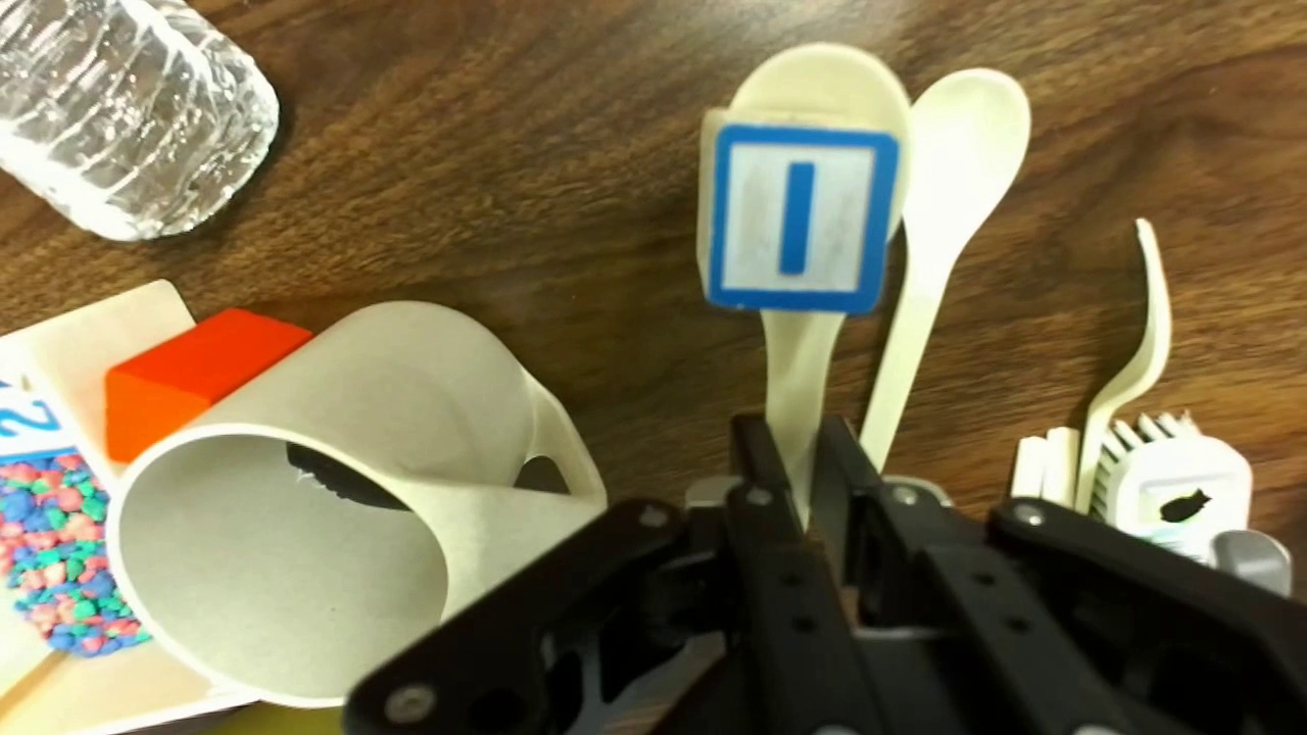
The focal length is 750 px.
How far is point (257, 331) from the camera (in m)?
0.25
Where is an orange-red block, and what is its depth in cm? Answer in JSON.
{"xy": [165, 386], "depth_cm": 20.5}
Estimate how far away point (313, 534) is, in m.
0.22
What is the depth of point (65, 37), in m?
0.18
